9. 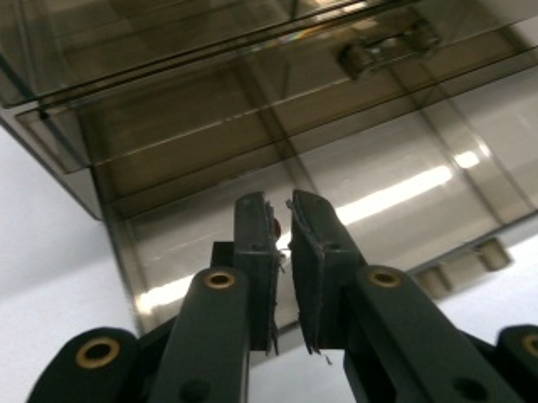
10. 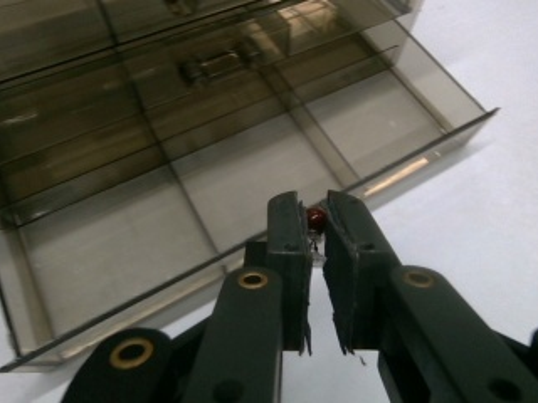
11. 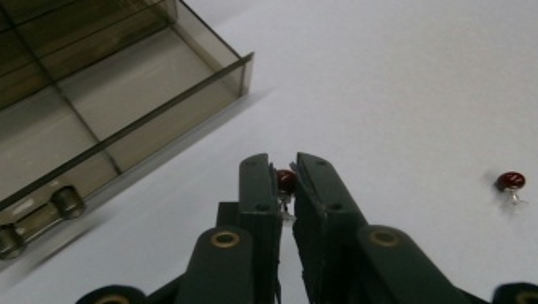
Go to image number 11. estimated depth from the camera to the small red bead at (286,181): 0.091 meters.
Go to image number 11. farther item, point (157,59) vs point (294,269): Point (157,59).
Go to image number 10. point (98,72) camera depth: 0.130 meters.
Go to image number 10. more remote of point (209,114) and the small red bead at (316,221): Point (209,114).
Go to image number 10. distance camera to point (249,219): 0.174 meters.
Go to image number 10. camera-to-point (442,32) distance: 0.244 meters.
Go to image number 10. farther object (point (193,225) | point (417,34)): Point (417,34).
